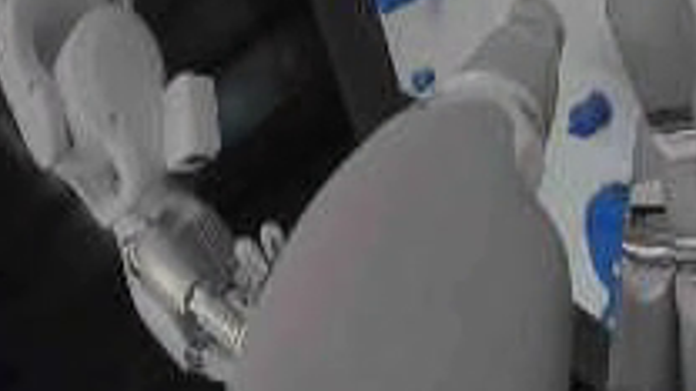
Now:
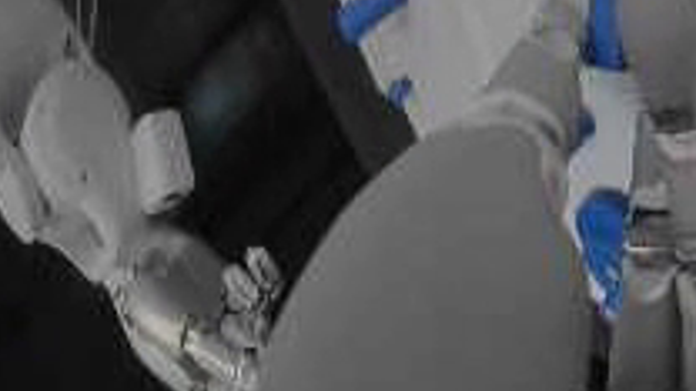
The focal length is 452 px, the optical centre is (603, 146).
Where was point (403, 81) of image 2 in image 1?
[425, 73]
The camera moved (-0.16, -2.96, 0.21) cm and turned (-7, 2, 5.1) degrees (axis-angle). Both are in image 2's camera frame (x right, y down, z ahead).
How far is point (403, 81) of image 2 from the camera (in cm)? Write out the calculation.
Match in image 1: (425, 73)
Lens distortion: too large to triangulate
Estimated depth ≈ 28.5 cm
